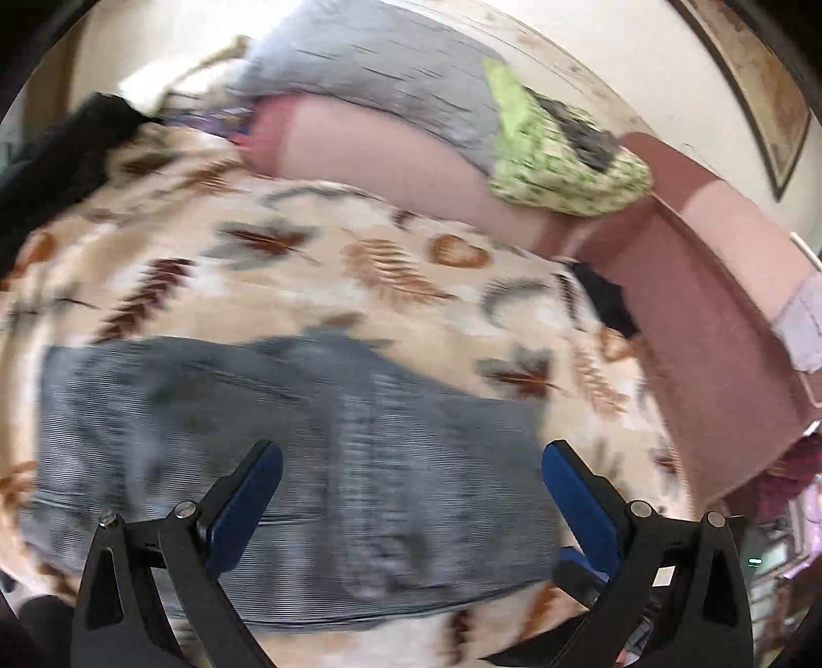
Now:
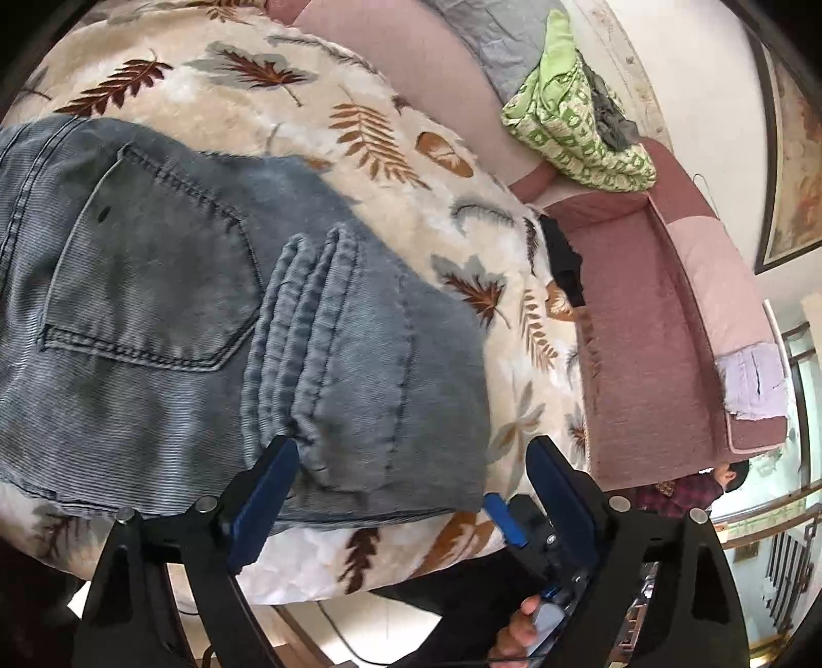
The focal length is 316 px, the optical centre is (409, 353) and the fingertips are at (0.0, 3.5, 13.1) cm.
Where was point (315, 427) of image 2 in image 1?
[396, 544]
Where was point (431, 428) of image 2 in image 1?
[499, 521]
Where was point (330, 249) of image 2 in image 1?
[379, 400]
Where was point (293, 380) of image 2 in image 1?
[371, 512]
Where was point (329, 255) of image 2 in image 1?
[379, 406]
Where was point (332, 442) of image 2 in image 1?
[412, 552]
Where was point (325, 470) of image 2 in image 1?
[411, 574]
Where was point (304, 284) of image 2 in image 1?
[365, 437]
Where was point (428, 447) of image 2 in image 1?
[499, 536]
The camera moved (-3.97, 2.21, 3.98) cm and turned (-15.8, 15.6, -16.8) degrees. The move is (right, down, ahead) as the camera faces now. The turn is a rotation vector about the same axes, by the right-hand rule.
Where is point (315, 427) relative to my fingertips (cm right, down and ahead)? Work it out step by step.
Match in image 1: (396, 544)
Lens distortion: too large to triangulate
Depth by eye ≈ 15.9 cm
Right of the camera ≈ -5.0 cm
Down from the camera ≈ 3.9 cm
Offset = (right, down, depth) - fingertips = (-5.0, 3.9, 15.9) - (0.0, 3.5, 13.1) = (-5.0, 0.4, 2.8) cm
Between the fingers? no
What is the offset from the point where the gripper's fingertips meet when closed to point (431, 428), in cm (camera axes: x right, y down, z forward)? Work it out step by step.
Match in image 1: (499, 521)
Lens distortion: too large to triangulate
Depth by eye ≈ 21.9 cm
Right of the camera ≈ 1.6 cm
Down from the camera ≈ 5.4 cm
Offset = (right, down, depth) - fingertips = (1.6, 5.4, 21.9) - (0.0, 3.5, 13.1) = (1.6, 1.9, 8.8) cm
Between the fingers? no
